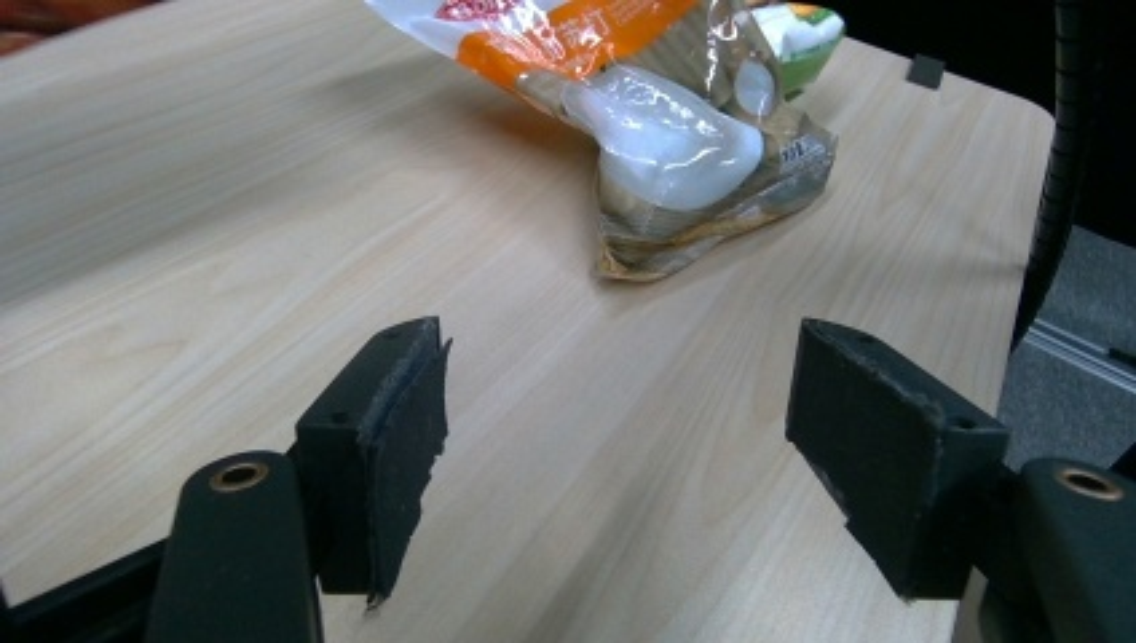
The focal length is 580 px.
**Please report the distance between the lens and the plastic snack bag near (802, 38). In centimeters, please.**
30.4

